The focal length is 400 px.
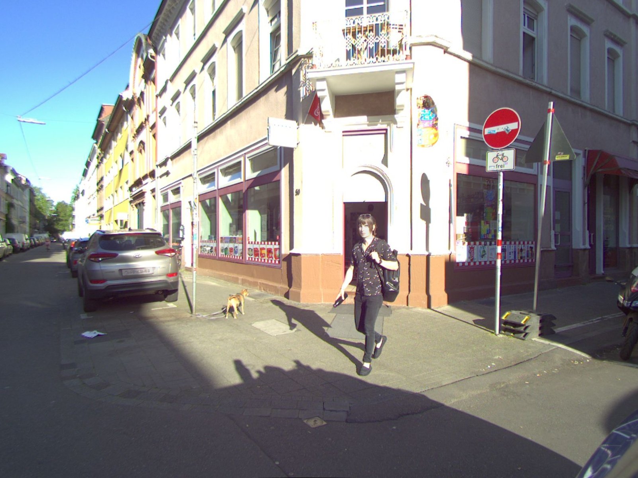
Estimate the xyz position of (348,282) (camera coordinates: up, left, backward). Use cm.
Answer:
(-51, -36, -484)

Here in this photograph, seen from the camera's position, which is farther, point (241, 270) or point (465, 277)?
point (241, 270)

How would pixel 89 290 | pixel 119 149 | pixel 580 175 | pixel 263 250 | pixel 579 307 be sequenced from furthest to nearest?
1. pixel 119 149
2. pixel 580 175
3. pixel 263 250
4. pixel 579 307
5. pixel 89 290

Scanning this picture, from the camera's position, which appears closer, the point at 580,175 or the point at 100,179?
the point at 580,175

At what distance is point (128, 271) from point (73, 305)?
7.40ft

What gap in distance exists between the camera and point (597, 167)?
453 inches

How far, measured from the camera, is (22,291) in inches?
437

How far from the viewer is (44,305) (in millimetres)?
8801

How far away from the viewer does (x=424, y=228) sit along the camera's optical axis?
7942 millimetres

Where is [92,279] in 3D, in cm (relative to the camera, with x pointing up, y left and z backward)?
(-73, 434, -746)

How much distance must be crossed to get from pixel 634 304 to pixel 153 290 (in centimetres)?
807

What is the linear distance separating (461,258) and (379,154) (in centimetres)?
278

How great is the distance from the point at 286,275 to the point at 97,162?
168 ft

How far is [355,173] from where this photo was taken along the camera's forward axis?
8417mm

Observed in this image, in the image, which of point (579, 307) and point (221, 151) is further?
point (221, 151)

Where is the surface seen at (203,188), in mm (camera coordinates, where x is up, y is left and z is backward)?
(1836, 4350, -14746)

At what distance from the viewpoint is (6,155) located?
2425 inches

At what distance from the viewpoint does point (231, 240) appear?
474 inches

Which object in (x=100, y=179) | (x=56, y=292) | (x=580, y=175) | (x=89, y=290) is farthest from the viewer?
(x=100, y=179)

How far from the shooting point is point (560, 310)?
7788 millimetres

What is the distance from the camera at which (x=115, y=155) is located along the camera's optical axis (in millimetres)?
36090

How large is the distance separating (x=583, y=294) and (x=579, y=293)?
0.44 feet

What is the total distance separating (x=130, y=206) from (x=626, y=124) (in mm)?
28659
